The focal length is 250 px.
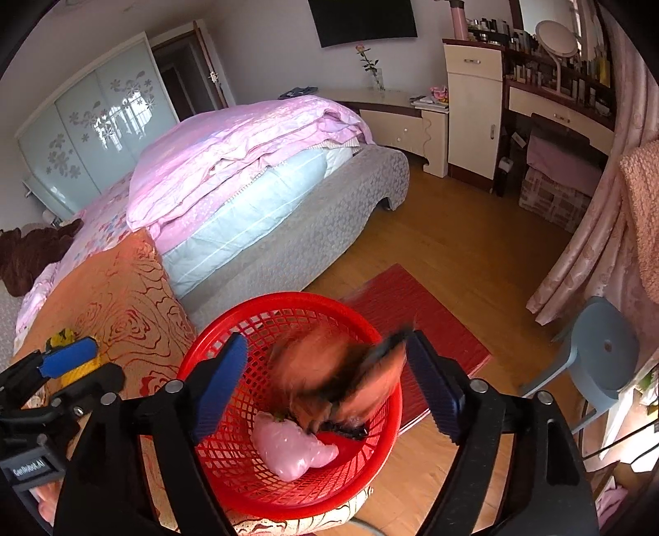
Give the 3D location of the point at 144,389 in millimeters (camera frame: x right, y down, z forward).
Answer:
(-159, 102, 161)

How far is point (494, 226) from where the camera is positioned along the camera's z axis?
0.955 meters

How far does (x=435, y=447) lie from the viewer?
515mm

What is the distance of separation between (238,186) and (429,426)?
886mm

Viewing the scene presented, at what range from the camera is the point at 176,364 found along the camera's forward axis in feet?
0.789

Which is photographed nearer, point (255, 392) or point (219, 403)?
point (219, 403)

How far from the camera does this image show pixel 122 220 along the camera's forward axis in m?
0.786

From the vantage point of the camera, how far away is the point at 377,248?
1016 mm

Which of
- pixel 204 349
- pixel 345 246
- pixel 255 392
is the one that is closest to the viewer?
pixel 204 349

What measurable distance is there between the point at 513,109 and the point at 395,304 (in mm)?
1049

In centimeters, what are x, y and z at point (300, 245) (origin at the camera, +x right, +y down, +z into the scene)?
(-8.8, -8.5, 82.4)

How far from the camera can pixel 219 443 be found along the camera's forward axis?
7.97 inches

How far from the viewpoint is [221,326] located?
0.240 m

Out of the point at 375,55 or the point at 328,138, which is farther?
the point at 375,55

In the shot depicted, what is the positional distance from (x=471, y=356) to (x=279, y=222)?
0.688 m

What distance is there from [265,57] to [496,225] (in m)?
2.939

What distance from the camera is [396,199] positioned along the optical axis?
42.32 inches
